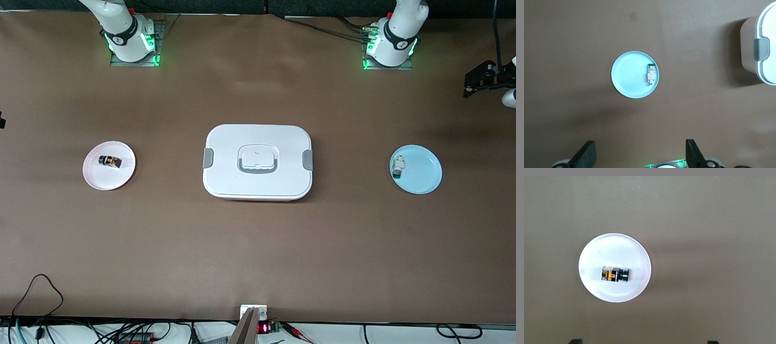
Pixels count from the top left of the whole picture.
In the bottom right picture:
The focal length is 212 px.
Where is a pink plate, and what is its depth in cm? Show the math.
Pixel: (594, 276)
Edge pixels: (578, 267), (651, 267)
Span in the image = 651 - 578 = 73 px
Real span ≈ 18.6 cm
Depth = focal length * real span / span in the image = 212 * 18.6 / 73 = 54.0 cm
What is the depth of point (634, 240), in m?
0.529
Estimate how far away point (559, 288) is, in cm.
56.7
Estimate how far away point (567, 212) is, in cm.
51.8
